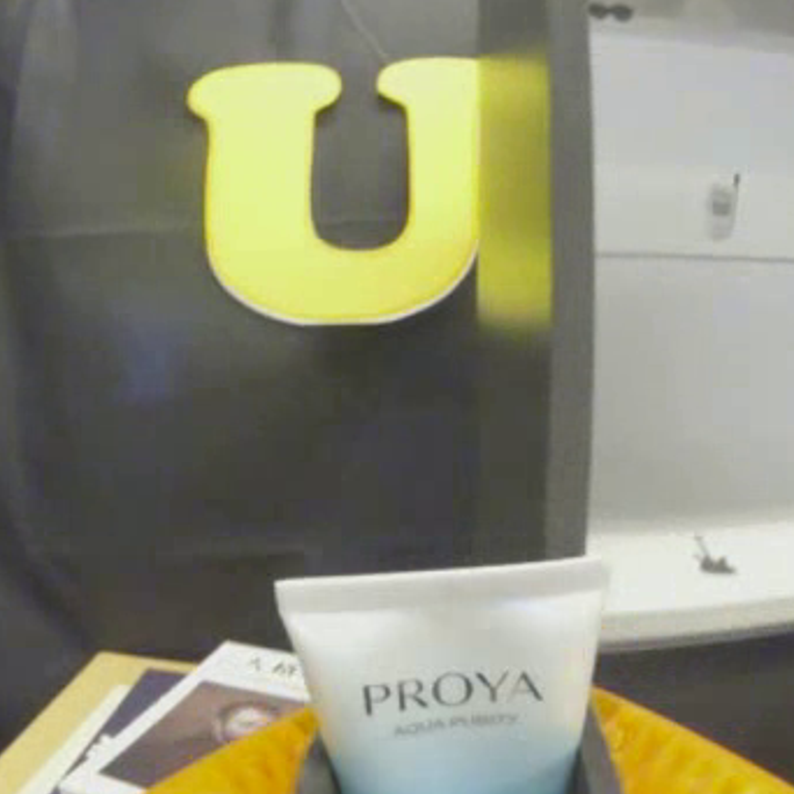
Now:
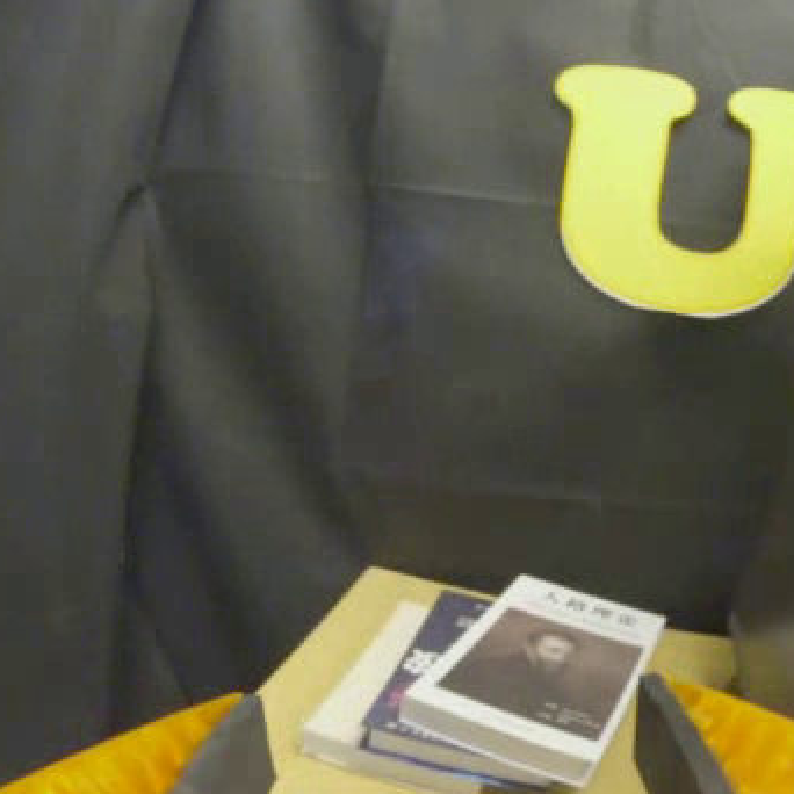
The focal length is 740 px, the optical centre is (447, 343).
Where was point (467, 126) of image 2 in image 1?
[102, 157]
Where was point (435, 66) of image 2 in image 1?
[65, 98]
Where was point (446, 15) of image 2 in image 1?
[79, 45]
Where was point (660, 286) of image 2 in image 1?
[325, 296]
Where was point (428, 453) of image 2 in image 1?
[118, 523]
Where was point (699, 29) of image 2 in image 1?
[344, 11]
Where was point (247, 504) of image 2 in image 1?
out of view
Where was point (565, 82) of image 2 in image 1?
[198, 91]
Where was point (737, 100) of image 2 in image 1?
[386, 78]
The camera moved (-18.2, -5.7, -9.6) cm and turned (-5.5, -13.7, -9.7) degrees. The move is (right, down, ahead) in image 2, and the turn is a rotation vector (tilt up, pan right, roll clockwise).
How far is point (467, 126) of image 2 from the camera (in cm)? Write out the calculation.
Same point in image 1: (102, 157)
Lens distortion: too large to triangulate
Estimated depth ≈ 87.8 cm
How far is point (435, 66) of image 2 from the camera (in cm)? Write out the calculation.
Same point in image 1: (65, 98)
Lens distortion: too large to triangulate
Estimated depth ≈ 88.0 cm
